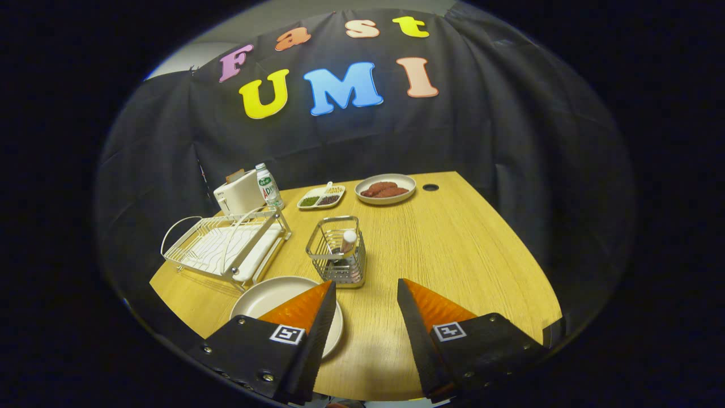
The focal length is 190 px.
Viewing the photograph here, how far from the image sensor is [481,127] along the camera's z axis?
68.2 centimetres

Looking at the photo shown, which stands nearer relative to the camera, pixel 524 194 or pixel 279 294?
pixel 279 294

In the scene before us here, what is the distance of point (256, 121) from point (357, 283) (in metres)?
0.964

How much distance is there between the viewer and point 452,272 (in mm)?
268

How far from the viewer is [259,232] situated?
0.349 meters

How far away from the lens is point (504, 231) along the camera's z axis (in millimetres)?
323

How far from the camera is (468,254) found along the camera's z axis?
297mm

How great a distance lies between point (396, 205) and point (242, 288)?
18.05 inches

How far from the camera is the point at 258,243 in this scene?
0.404 m

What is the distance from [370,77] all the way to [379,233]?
31.08 inches

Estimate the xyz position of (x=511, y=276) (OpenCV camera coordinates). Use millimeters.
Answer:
(237, 122, 218)

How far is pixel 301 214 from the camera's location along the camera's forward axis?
571mm

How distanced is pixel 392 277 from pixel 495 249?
206 millimetres

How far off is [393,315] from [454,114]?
0.926 meters

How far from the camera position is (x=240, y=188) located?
0.539 meters

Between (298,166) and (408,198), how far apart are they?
0.599m

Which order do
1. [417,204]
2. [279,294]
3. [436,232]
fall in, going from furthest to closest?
[417,204]
[436,232]
[279,294]

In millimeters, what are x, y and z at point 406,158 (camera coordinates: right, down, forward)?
(187, -292, 845)

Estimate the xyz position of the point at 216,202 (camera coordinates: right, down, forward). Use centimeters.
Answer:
(-100.5, -6.8, 93.0)

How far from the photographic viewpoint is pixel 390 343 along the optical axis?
177mm

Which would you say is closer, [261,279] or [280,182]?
[261,279]

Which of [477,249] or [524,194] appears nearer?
[477,249]

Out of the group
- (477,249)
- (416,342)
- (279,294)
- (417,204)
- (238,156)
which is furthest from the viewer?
(238,156)
